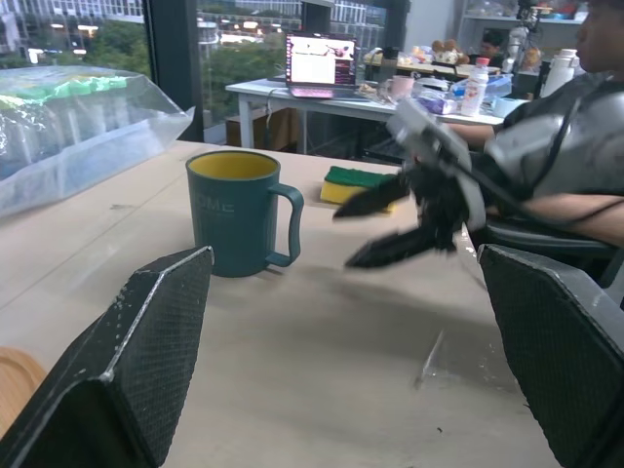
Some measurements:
**If the sponge were pushed straight toward the mug, which way would it move from the camera's view, right or left?**
Left.

**Seen from the camera, in which direction would pushing the mug sideways first bring it nearer to the sponge: left or right?**
Right.

